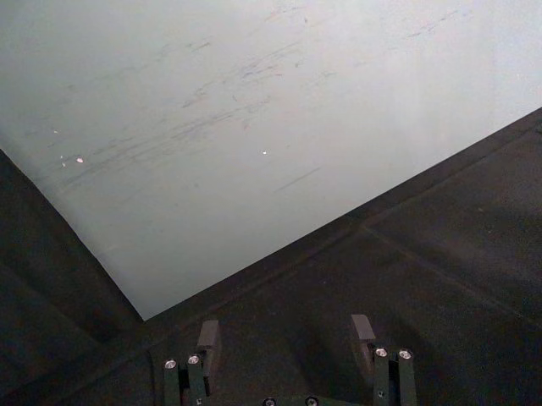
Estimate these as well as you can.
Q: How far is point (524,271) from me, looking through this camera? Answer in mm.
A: 287 millimetres from the camera.
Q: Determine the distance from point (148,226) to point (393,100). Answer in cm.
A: Just about 61.9 centimetres.
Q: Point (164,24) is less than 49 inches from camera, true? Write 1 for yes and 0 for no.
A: 1
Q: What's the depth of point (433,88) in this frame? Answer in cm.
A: Close to 81.2 centimetres.
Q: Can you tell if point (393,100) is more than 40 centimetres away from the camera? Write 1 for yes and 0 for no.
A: 1
